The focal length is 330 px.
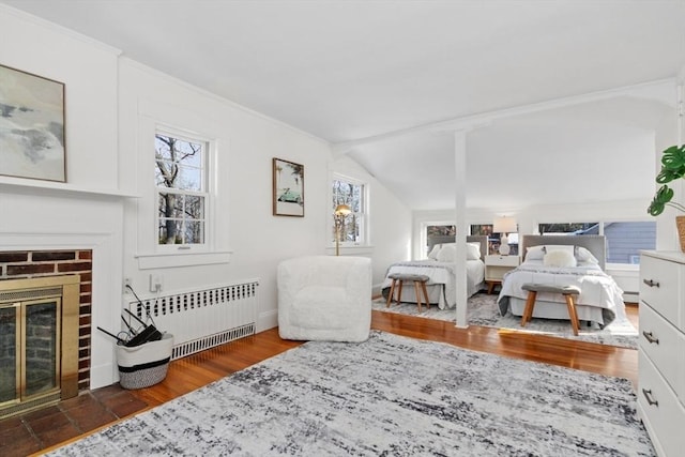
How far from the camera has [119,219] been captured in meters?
2.46

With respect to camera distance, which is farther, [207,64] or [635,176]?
[635,176]

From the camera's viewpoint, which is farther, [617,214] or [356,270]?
[617,214]

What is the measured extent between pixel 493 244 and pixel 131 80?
6.10 m

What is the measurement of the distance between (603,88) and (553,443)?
9.94 ft

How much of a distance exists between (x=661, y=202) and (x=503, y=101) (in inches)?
80.5

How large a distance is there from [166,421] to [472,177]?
5.01 m

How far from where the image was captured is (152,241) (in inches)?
108

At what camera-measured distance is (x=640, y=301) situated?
6.12 ft

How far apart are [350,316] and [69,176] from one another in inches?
97.1

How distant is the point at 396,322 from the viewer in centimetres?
396

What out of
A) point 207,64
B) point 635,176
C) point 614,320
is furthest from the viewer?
point 635,176

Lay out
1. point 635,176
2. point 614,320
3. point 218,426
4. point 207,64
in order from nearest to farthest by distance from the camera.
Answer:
point 218,426, point 207,64, point 614,320, point 635,176

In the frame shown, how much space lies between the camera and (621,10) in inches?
77.4

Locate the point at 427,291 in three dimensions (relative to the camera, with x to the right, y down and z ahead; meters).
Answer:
(1.26, 0.94, 4.85)

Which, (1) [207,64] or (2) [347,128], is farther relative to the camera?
(2) [347,128]

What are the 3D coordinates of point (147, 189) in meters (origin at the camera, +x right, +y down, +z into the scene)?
(-1.63, -0.32, 2.73)

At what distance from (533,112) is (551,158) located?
1.48 m

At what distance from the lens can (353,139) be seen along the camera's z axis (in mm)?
4598

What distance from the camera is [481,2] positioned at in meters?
1.92

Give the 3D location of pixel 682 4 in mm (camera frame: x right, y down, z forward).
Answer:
(1984, -1306, 1911)

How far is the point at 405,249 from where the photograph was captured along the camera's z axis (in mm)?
6832

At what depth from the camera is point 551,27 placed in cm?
212
